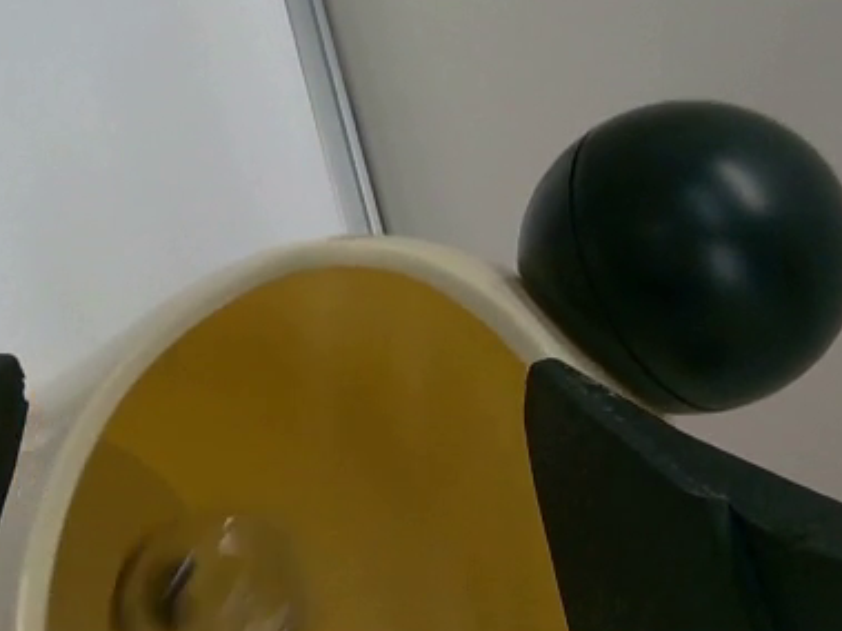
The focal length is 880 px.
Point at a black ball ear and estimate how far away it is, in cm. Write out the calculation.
Pixel: (692, 249)
Edges: (576, 145), (821, 354)
Span in the image = sqrt((821 - 576)**2 + (354 - 145)**2) = 322 px
Physical span ~ 7.0 cm
Distance = focal length * physical span / span in the image = 880 * 7.0 / 322 = 19.1 cm
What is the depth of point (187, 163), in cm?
58.7
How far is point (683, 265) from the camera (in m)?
0.180
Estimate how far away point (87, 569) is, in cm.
22.5
